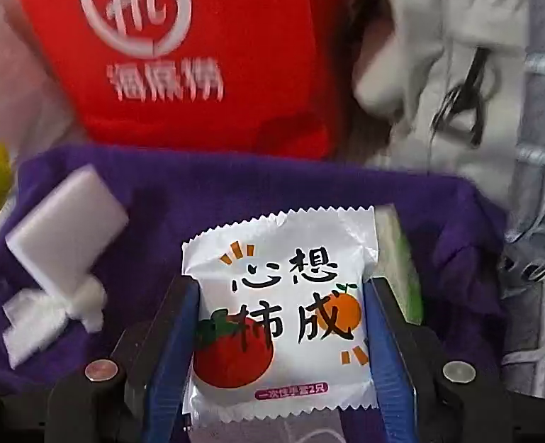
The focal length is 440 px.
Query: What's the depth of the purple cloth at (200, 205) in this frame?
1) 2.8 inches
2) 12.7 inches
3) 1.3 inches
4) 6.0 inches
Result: 2
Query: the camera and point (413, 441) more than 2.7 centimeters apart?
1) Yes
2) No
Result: 1
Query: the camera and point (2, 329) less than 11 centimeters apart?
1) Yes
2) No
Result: 2
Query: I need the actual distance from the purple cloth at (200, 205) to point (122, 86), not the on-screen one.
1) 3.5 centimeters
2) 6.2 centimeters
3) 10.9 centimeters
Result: 3
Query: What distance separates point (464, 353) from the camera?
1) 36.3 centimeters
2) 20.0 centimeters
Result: 2
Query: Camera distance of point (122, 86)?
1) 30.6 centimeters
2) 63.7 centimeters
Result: 1
